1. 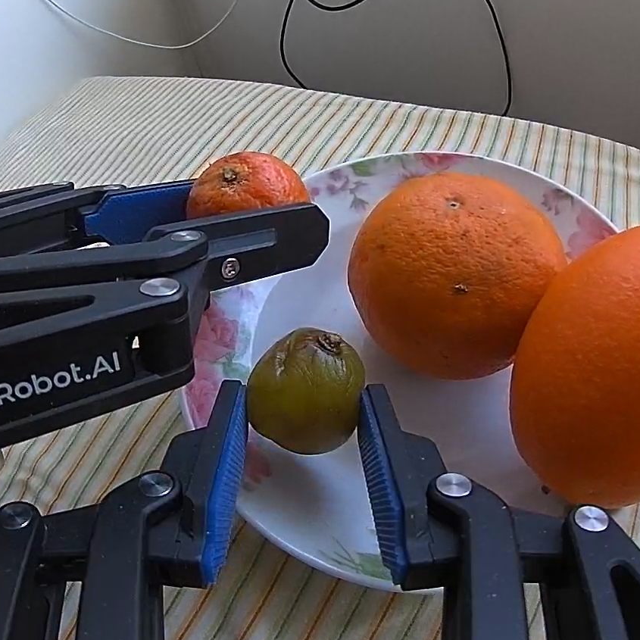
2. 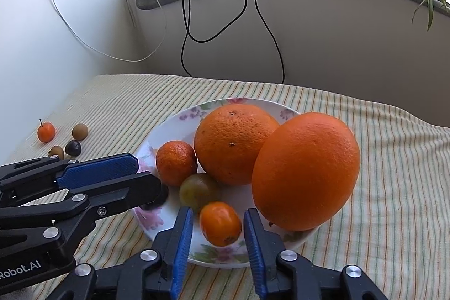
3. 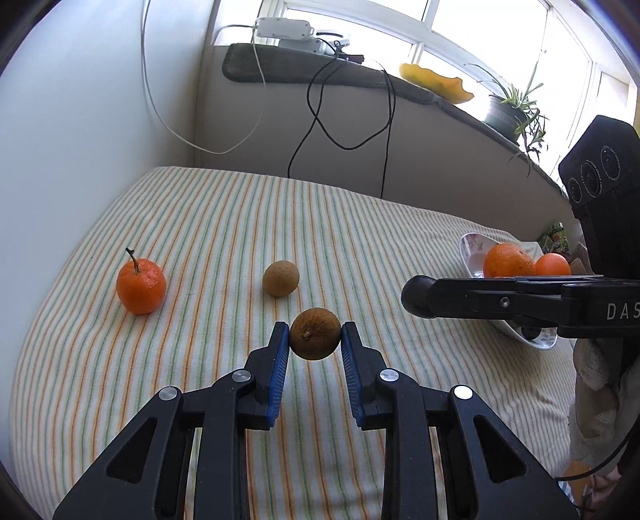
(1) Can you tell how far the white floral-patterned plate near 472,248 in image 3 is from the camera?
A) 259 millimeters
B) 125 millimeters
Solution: A
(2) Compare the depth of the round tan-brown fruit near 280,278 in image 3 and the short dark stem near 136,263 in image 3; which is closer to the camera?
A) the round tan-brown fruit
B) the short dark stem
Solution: B
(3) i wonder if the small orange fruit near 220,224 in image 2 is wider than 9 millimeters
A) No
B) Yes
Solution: B
